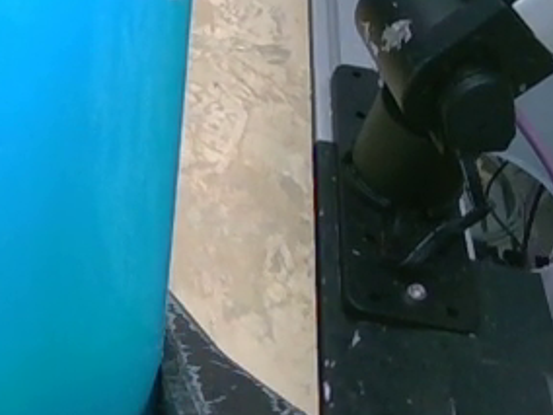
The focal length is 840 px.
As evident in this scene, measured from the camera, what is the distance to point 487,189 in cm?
53.8

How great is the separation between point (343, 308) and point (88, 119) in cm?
38.1

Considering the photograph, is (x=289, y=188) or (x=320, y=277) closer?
(x=320, y=277)

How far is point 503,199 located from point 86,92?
484 millimetres

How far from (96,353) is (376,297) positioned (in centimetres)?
37.3

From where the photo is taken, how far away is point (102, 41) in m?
0.079

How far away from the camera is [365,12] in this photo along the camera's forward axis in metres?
0.449

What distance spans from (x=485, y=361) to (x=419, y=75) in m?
0.150

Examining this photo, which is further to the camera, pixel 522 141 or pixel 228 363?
pixel 522 141

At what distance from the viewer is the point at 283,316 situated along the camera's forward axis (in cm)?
44.7

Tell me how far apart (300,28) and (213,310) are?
0.263m

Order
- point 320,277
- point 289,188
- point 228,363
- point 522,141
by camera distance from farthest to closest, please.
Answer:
point 522,141 > point 289,188 > point 320,277 > point 228,363

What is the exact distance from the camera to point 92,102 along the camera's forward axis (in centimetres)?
8.1

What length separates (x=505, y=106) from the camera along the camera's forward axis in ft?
1.402

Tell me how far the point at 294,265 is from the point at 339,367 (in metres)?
0.064

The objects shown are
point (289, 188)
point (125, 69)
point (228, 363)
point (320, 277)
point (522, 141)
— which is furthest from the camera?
point (522, 141)

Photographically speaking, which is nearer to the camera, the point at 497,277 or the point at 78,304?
the point at 78,304

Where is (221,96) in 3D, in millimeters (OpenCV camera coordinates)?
(-37, -72, 546)

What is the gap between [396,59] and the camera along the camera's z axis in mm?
426

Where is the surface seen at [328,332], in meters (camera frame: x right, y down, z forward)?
(0.023, 0.063, 0.445)

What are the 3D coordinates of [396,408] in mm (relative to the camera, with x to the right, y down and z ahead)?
(54, 95, 424)

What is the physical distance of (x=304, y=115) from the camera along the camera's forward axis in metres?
0.556

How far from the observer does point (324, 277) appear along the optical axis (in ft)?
1.528
